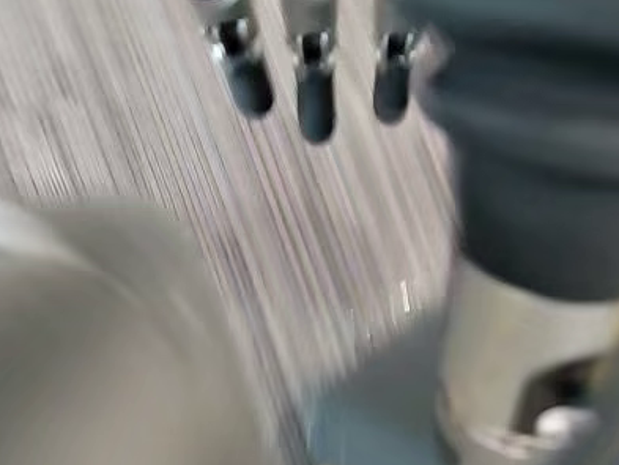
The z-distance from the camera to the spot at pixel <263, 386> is 0.50 meters.
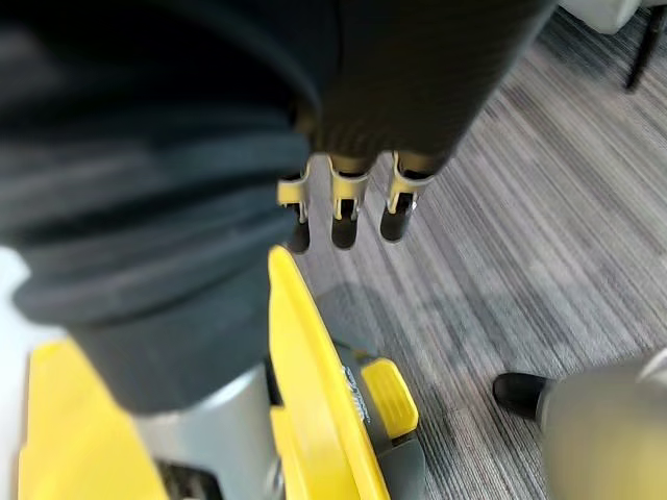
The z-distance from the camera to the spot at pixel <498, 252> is 0.57 meters.
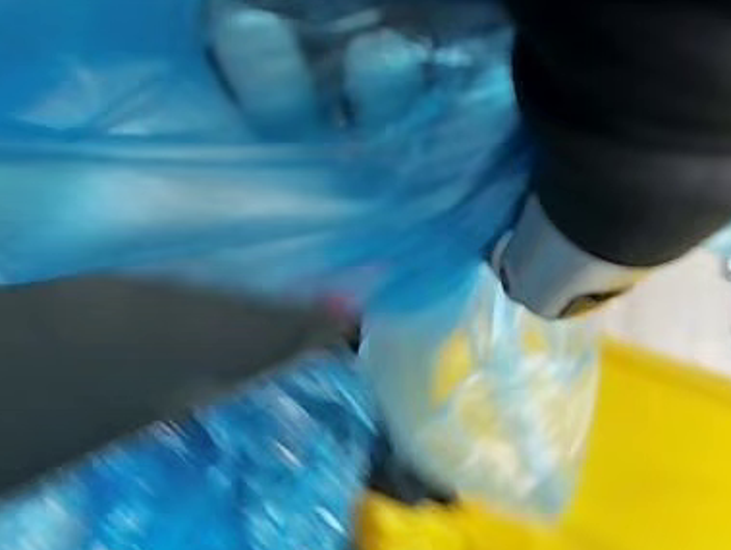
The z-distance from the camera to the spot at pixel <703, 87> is 0.04 meters.
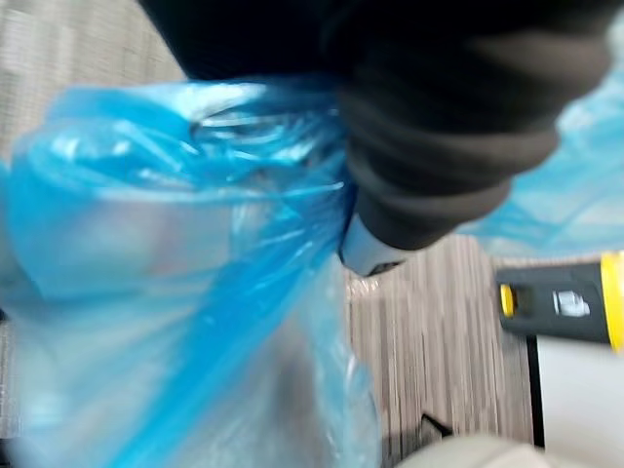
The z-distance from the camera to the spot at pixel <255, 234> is 0.09 meters.
